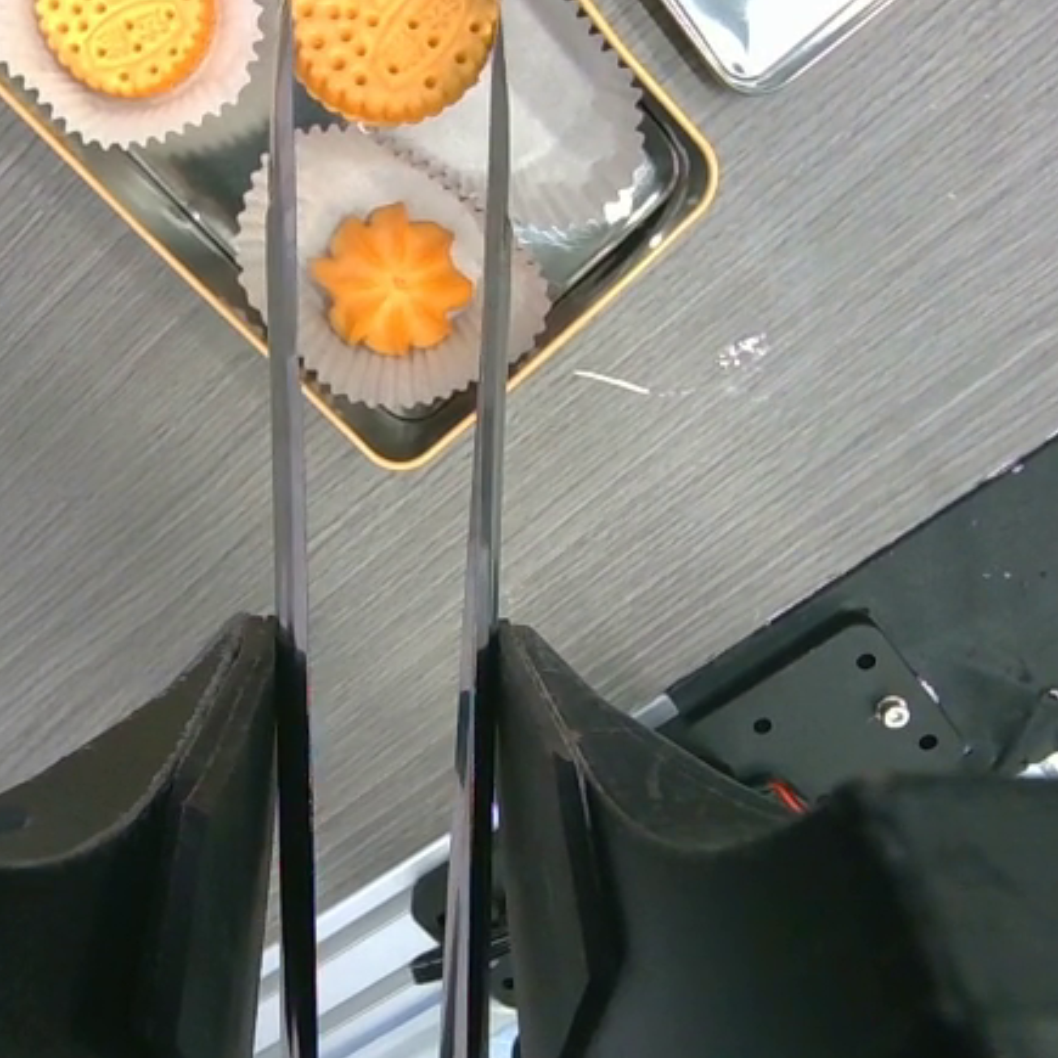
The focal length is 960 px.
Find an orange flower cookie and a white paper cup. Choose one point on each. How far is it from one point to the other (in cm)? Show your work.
Orange flower cookie: pixel (395, 290), depth ≈ 27.5 cm
White paper cup: pixel (346, 171), depth ≈ 26.7 cm
Offset in the image plane ≈ 3.4 cm
Depth offset = 27.5 - 26.7 = 0.8 cm
Total distance = √(offset in the image plane² + depth offset²) = √(3.4² + 0.8²) = 3.5 cm
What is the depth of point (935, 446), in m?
0.297
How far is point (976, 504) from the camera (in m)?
0.302
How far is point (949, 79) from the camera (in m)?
0.260
